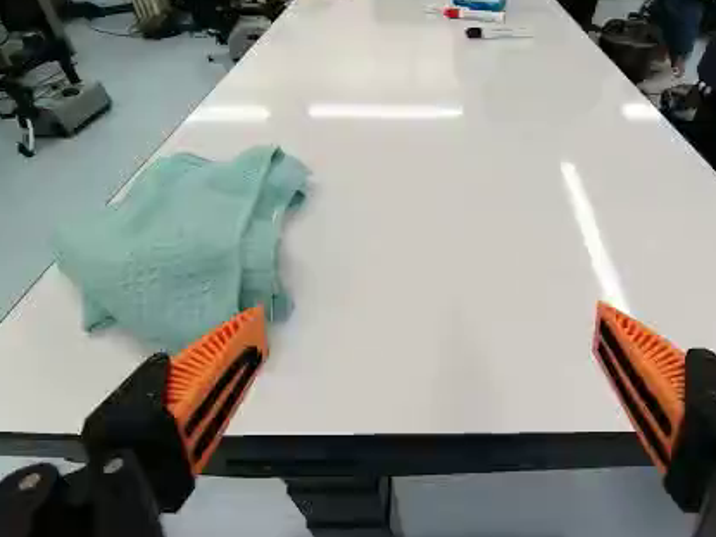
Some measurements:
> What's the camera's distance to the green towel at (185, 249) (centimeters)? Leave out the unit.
28.0
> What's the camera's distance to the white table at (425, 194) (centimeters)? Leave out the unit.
35.6
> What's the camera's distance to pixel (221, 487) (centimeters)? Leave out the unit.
99.7
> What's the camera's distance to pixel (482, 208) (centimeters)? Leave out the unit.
33.3
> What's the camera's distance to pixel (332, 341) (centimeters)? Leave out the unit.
25.7
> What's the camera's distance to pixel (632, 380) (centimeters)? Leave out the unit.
13.6
